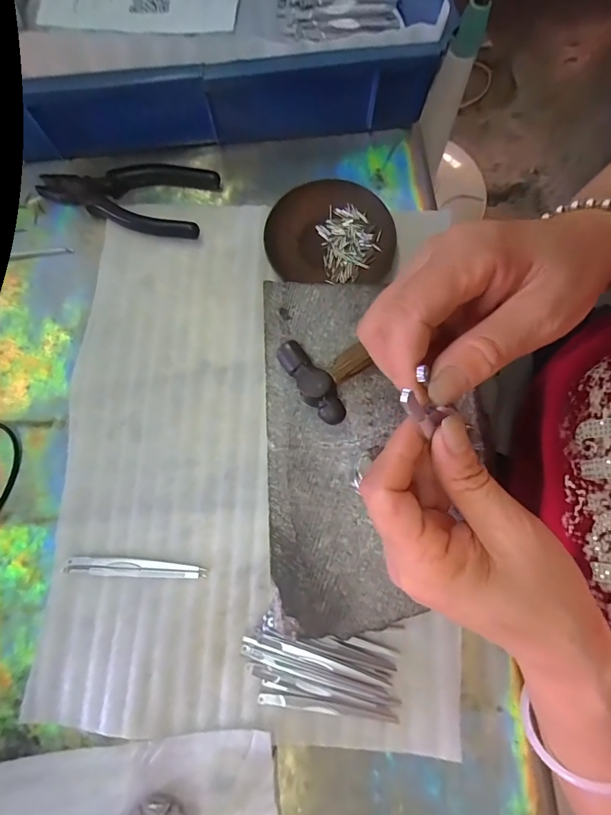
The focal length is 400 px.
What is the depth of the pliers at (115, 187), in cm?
37.3
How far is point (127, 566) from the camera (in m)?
0.307
